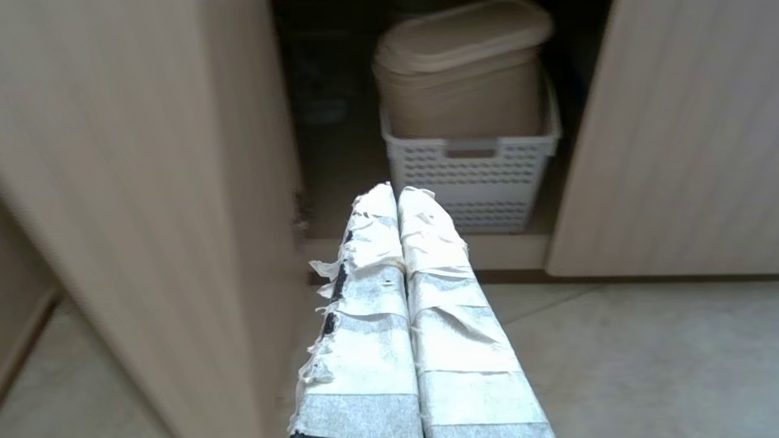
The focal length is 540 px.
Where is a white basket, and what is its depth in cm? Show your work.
Pixel: (480, 173)
Opposite edges: (392, 178), (553, 155)
Apparent size = sqrt((553 - 392)^2 + (178 - 155)^2) = 163 px
Real size ≈ 24.1 cm
Depth = focal length * real size / apparent size = 540 * 24.1 / 163 = 79.8 cm
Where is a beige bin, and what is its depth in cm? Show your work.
Pixel: (454, 66)
Opposite edges: (374, 69), (538, 66)
Apparent size = sqrt((538 - 374)^2 + (69 - 66)^2) = 164 px
Real size ≈ 23.3 cm
Depth = focal length * real size / apparent size = 540 * 23.3 / 164 = 76.7 cm
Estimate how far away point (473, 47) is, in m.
0.725
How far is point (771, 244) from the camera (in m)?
0.808
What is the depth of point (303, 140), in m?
1.137
